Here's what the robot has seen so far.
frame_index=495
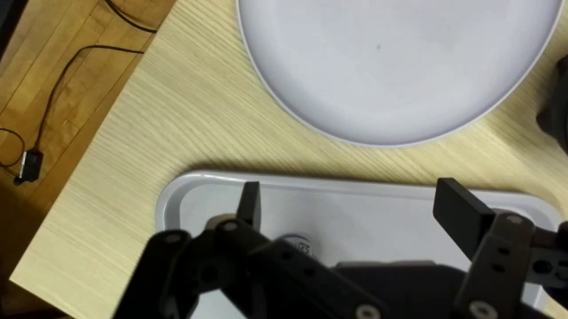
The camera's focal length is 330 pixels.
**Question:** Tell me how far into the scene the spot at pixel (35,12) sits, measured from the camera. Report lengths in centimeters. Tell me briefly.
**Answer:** Roughly 102.3 cm from the viewpoint.

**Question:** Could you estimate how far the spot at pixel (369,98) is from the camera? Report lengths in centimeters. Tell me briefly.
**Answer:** 30.1 cm from the camera.

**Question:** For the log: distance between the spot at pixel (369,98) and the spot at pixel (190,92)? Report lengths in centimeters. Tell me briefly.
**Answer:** Best guess: 16.9 cm.

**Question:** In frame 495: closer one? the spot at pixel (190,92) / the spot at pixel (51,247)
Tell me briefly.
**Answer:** The spot at pixel (190,92), it seems.

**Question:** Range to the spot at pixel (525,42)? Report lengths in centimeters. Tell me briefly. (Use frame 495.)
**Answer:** Somewhere near 27.9 cm.

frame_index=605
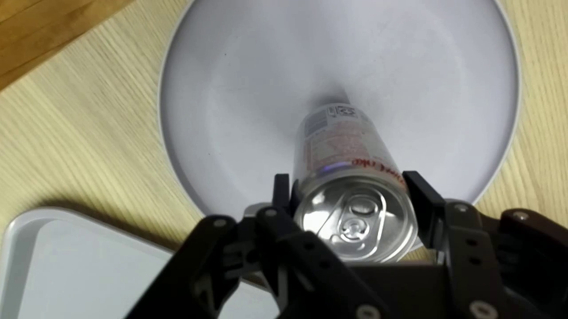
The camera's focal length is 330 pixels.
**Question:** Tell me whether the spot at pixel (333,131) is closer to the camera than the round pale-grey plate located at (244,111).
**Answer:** yes

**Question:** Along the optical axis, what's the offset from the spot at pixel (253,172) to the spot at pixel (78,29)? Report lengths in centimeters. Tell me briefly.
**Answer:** Roughly 69.4 cm.

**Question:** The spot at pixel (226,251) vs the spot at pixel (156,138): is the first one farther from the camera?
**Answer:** no

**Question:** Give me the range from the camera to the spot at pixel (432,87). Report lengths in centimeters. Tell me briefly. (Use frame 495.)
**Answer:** 29.5 cm or so.

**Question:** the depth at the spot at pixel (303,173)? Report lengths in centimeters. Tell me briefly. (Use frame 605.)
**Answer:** About 14.8 cm from the camera.

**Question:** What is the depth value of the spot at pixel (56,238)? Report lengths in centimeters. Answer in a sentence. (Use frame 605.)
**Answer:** It's 30.9 cm away.

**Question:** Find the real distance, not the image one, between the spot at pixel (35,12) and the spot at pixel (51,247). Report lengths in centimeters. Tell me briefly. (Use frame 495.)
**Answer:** 100.6 cm or so.

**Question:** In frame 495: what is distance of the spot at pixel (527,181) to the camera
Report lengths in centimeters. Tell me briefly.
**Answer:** Looks like 31.8 cm.

